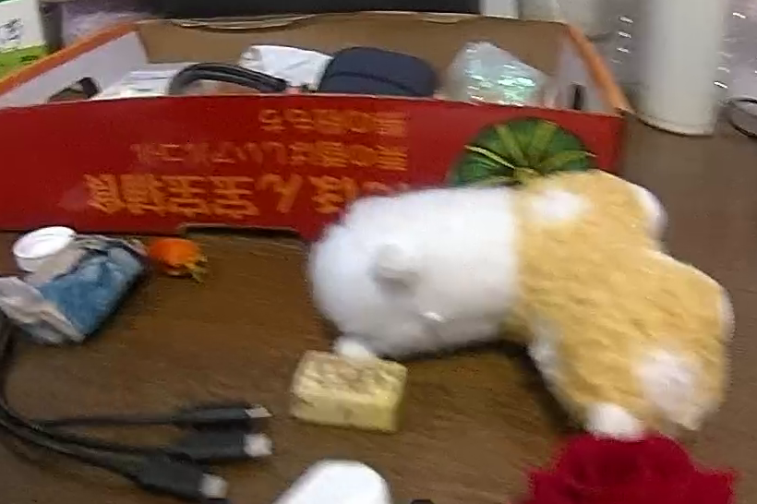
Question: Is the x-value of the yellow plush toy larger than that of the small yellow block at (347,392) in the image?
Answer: yes

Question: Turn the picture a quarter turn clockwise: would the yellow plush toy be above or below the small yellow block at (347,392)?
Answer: below

